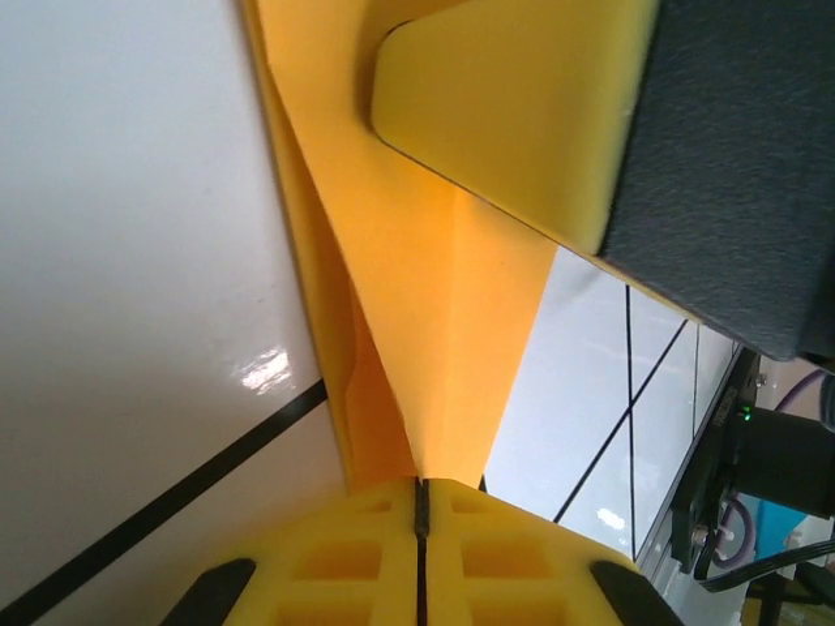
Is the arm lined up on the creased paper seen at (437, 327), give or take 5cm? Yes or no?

yes

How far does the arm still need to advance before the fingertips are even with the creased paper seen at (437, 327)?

2.5cm from the fingertips.

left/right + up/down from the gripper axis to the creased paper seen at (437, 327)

It's 0.3cm right and 2.3cm up in the gripper's frame.

